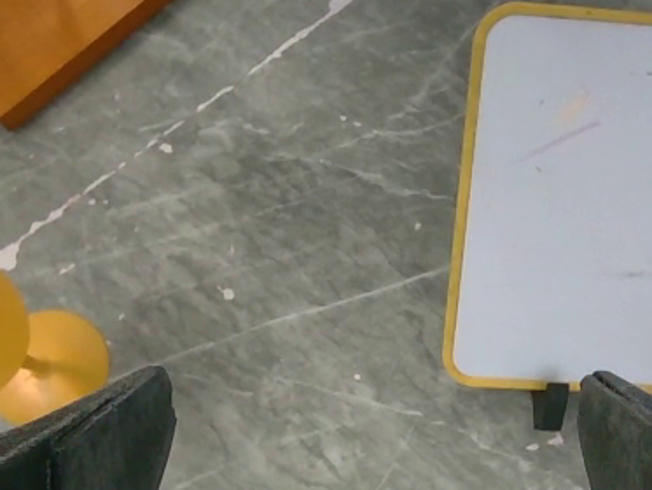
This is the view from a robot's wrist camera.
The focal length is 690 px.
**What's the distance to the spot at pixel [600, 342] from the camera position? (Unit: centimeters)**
approx. 38.3 cm

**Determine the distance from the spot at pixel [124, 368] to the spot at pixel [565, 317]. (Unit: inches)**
approx. 10.6 in

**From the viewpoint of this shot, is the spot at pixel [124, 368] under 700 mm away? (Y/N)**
Y

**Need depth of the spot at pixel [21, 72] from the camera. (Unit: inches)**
approx. 19.0 in

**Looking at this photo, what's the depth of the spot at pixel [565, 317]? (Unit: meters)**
approx. 0.381 m

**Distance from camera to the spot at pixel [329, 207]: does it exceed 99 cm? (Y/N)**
N

